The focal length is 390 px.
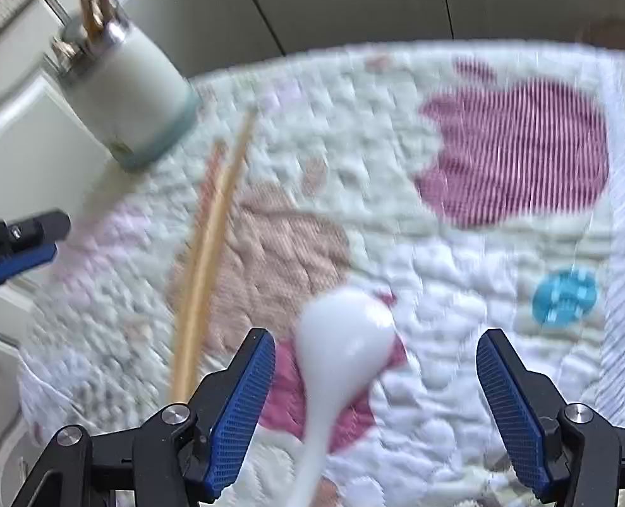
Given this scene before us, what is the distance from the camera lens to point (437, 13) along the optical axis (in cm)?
71.8

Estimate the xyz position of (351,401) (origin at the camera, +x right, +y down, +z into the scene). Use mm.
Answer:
(17, 72, 180)

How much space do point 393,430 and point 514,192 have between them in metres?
0.141

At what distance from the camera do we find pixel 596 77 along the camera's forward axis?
197 mm

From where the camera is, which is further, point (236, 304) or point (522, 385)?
point (236, 304)

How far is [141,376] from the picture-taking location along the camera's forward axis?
0.778 feet

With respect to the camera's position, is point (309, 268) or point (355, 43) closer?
point (309, 268)

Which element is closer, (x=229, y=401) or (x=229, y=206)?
(x=229, y=401)

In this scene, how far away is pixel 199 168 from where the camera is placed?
0.309 meters

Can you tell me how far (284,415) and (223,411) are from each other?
0.383 ft

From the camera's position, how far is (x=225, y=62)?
793mm

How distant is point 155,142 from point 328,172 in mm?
183

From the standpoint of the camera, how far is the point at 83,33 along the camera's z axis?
291mm

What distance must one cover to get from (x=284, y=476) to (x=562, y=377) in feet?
0.471

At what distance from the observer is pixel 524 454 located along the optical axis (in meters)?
0.069

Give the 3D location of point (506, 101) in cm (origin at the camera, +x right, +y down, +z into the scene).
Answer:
(12.5, -10.1, 21.9)

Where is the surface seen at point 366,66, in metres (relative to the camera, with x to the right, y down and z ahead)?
(0.040, -0.148, 0.282)

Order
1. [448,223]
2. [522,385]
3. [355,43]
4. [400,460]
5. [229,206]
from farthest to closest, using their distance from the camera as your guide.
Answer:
1. [355,43]
2. [229,206]
3. [448,223]
4. [400,460]
5. [522,385]

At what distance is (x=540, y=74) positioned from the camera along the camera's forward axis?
214 mm

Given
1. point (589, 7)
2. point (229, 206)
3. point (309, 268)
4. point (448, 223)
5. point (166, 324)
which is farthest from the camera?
point (589, 7)

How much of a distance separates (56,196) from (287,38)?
717 millimetres

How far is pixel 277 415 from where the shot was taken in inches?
7.61

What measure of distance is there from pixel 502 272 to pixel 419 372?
6.4 cm
